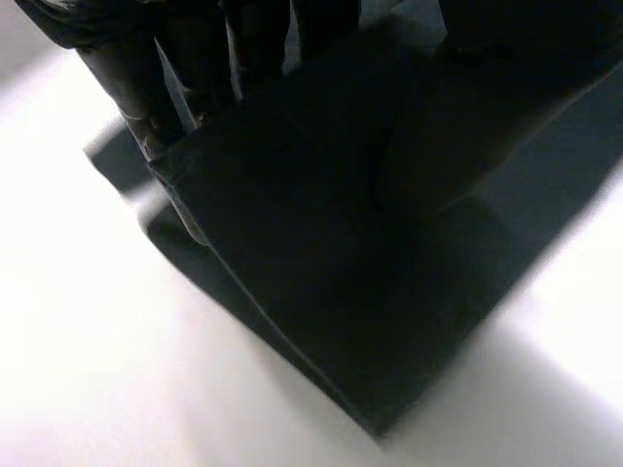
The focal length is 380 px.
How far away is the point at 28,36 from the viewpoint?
0.590 metres

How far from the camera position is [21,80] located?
0.570 m

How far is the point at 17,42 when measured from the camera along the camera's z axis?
586 millimetres
